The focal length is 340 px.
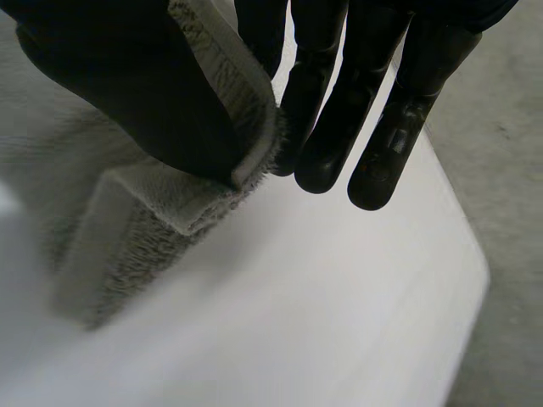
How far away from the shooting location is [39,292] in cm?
17.3

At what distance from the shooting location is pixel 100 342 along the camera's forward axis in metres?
0.183

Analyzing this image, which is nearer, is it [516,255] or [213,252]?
[213,252]

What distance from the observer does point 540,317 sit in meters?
0.596

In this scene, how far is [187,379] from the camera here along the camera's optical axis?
20.6 cm

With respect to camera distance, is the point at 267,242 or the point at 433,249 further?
the point at 433,249

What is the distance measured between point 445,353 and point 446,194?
0.923ft

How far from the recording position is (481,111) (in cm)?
55.5

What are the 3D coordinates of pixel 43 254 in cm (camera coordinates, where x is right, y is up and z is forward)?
(-12.0, -2.9, 17.7)

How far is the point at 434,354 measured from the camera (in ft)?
1.326

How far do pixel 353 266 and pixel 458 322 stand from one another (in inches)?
9.76

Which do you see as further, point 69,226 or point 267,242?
point 267,242

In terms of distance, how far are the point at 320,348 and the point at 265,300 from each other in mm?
70

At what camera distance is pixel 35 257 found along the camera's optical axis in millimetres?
175

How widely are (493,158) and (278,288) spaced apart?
498mm

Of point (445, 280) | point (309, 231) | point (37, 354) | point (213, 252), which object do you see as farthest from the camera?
point (445, 280)

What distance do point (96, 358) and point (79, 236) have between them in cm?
6.7

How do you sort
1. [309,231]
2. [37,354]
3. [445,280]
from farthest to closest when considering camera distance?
[445,280], [309,231], [37,354]

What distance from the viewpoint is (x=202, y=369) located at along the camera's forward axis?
0.214 m

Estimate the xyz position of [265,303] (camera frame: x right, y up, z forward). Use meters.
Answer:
(-0.002, -0.081, 0.261)

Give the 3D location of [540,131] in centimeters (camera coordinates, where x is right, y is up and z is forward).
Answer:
(42.3, 10.8, 51.4)

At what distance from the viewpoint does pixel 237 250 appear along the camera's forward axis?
0.850 feet
